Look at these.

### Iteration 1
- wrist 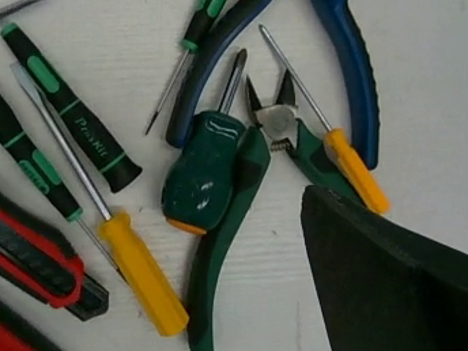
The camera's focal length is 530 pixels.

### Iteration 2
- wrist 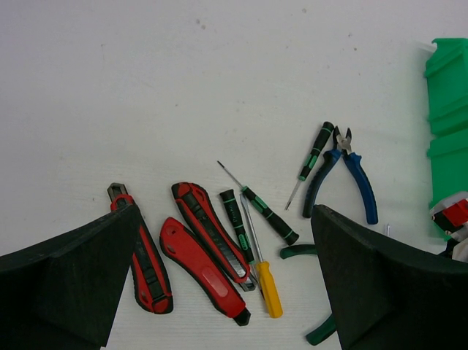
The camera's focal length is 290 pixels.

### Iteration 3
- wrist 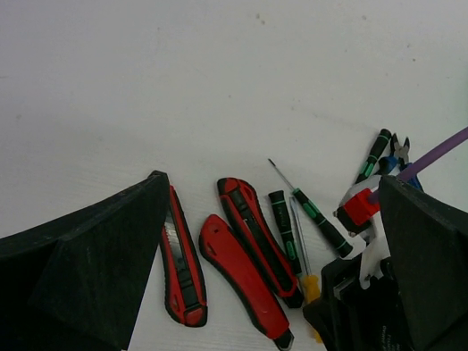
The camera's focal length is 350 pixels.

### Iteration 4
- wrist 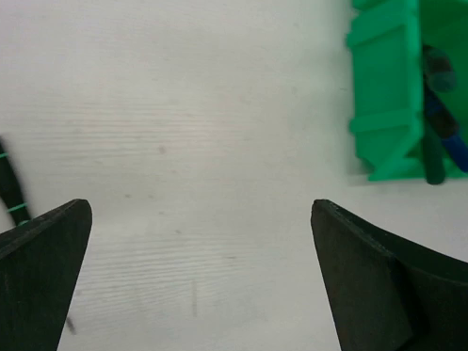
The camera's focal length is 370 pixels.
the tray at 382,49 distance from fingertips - 28.3cm.
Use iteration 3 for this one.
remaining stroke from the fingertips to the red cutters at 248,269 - 4.4cm.
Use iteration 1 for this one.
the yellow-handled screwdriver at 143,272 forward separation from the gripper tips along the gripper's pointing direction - 3.4cm.
